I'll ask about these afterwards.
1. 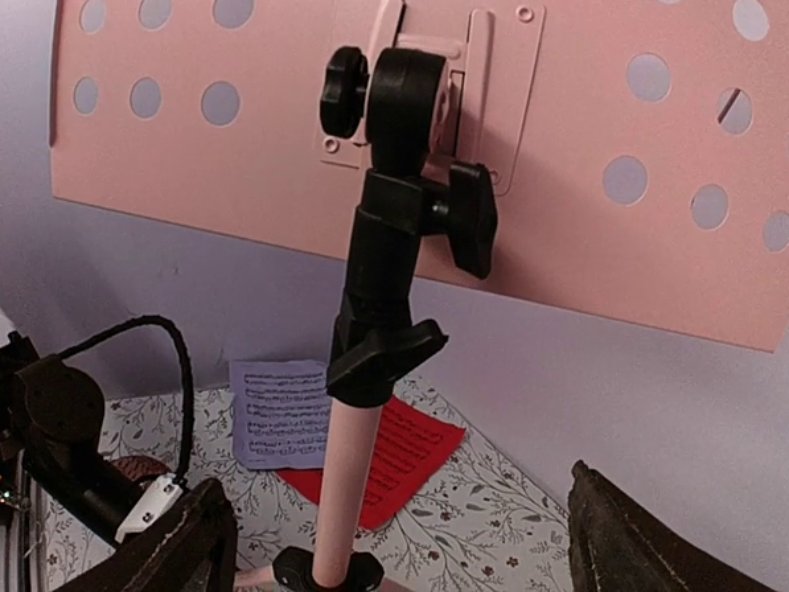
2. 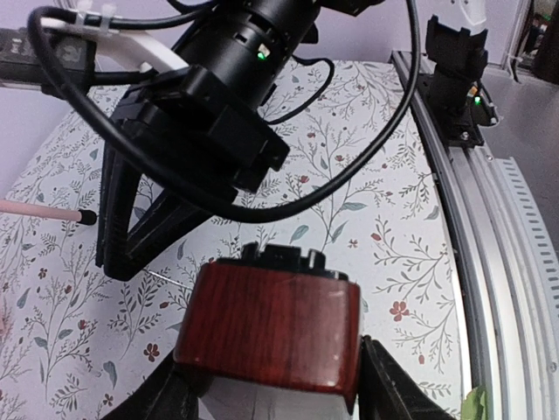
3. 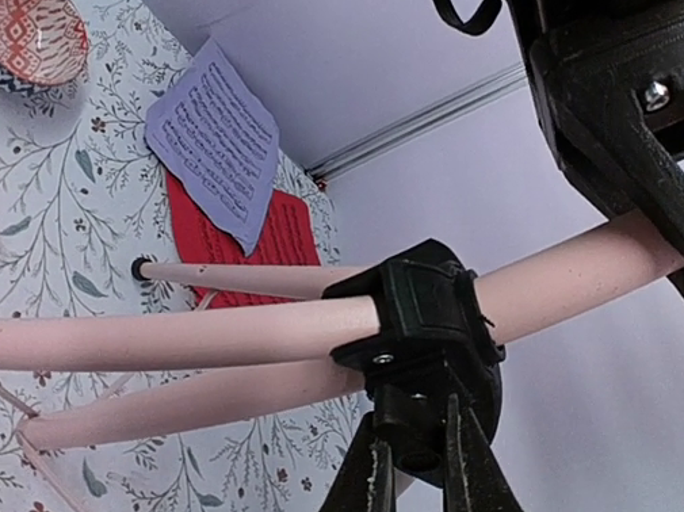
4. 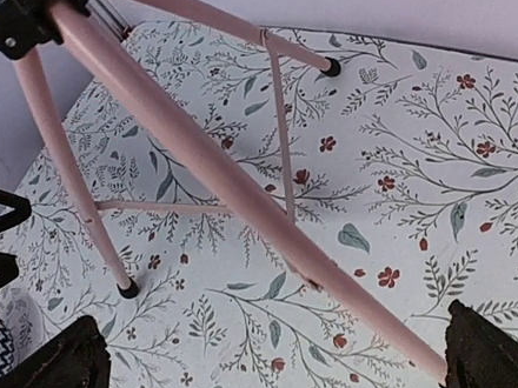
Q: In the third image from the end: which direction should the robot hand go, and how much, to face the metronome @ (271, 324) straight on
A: 0.1cm to the left, 4.3cm up
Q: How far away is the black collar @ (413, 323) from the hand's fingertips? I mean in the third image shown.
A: 2.6cm
